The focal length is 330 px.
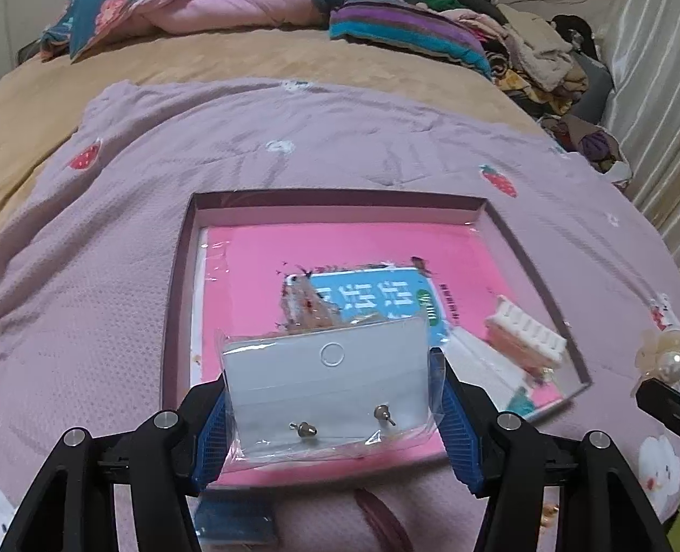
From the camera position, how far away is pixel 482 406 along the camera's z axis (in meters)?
0.082

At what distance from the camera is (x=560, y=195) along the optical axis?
1.528ft

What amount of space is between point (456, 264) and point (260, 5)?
110.0 centimetres

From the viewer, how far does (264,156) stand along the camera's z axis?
357mm

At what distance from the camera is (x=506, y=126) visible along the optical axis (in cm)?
62.5

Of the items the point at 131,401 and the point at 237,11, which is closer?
the point at 131,401

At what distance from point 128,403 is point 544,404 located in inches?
12.53

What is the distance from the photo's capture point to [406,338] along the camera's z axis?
10.5 cm

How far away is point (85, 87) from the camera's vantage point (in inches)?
20.20

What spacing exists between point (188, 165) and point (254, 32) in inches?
34.60

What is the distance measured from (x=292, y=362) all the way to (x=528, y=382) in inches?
9.33

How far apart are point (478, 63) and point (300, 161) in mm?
1053

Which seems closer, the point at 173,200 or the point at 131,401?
the point at 131,401

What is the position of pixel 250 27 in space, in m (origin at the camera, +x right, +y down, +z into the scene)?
(-0.310, -0.870, 0.898)

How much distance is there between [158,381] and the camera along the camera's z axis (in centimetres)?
19.3

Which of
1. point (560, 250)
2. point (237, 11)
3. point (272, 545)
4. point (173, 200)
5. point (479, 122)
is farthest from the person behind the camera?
point (237, 11)

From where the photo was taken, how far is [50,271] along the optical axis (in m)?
0.210

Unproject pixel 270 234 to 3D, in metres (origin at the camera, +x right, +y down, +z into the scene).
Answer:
(-0.062, -0.037, 0.293)

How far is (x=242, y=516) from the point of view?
13.2 centimetres

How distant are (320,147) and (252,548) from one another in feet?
1.329

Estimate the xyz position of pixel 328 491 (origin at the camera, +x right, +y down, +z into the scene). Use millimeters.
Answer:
(-7, 131, 172)

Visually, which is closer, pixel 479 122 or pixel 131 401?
pixel 131 401

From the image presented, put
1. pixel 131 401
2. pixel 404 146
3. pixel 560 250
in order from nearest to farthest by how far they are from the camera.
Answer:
pixel 131 401
pixel 560 250
pixel 404 146
